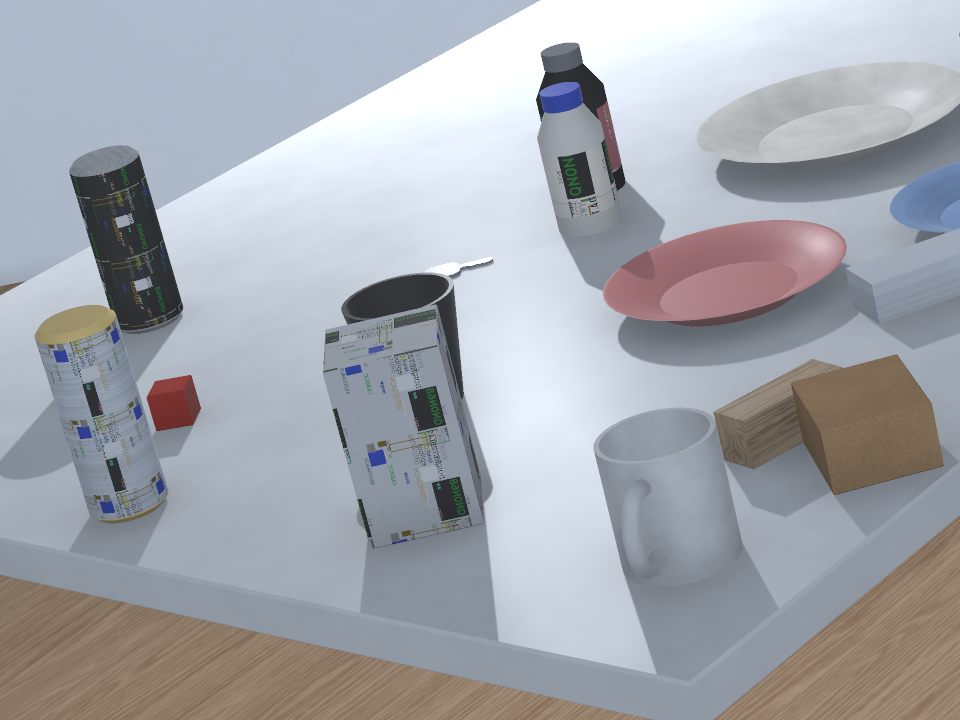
**Please report the distance between the lens and the block seen at column 764, row 419. In m, please.**
1.81

**Can you measure the block seen at column 764, row 419 to the mug seen at column 668, row 497 (m)?**
0.15

**Estimate how far from the lens the mug seen at column 668, row 497 is. In m, please.**
1.67

